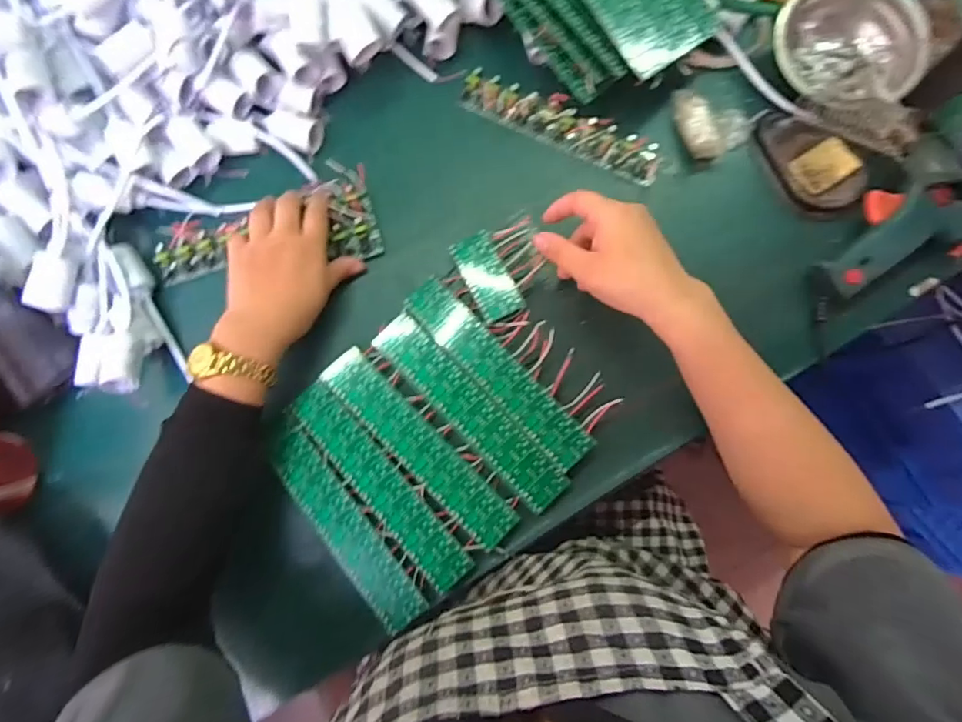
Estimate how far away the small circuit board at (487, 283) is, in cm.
48.5
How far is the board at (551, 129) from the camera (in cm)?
51.7
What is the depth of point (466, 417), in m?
0.453
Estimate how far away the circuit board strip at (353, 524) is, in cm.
44.6
